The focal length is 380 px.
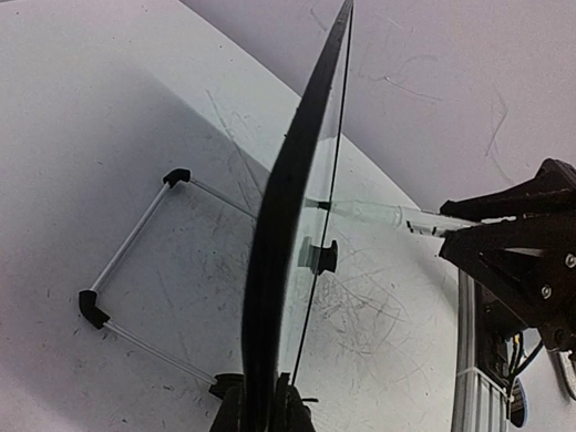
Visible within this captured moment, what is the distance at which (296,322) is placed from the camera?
30.8 centimetres

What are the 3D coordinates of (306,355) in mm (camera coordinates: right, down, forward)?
(16, 113, 293)

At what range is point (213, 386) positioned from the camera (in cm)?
23.0

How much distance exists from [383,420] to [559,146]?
1.634ft

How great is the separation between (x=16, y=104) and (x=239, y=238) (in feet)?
0.766

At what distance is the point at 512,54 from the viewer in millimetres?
464

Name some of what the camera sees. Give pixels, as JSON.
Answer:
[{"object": "wire stand", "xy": [136, 274]}]

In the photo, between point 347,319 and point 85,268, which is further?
point 347,319

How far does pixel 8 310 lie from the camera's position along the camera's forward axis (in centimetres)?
17.4

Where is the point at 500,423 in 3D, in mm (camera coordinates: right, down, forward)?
(267, 258, 372)

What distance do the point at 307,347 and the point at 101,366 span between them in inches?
6.50

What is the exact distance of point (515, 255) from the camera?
0.513 feet

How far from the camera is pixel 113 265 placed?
0.239 metres

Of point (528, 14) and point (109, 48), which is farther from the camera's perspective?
point (528, 14)

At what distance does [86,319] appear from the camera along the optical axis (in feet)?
0.671

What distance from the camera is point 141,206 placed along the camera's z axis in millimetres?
282

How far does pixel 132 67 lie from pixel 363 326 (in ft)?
1.230

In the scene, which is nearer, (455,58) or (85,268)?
(85,268)
